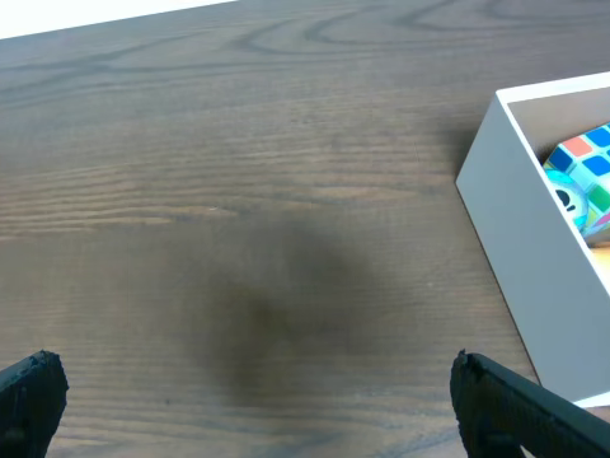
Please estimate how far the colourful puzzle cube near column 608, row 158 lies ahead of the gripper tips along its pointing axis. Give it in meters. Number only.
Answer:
0.204
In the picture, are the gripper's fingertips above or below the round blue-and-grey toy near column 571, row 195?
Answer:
below
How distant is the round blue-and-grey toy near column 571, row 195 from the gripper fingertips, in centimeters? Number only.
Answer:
28.1
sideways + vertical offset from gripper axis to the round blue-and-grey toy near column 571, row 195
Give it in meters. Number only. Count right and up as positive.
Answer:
(0.211, -0.027)
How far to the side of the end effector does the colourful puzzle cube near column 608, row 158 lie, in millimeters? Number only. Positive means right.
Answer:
244
